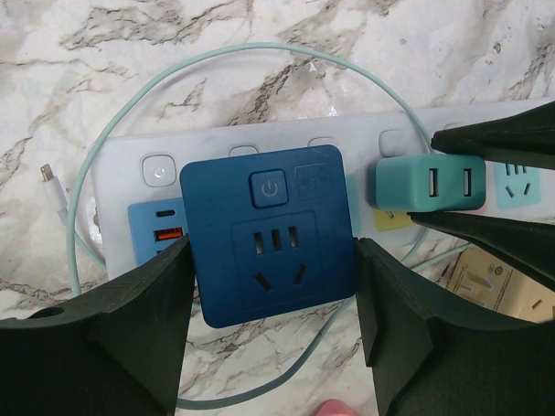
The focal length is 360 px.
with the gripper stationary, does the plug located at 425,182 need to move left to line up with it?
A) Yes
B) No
A
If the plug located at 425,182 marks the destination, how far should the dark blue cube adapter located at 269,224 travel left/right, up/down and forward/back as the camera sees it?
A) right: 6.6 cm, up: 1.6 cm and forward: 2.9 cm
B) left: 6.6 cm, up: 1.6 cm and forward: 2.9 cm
A
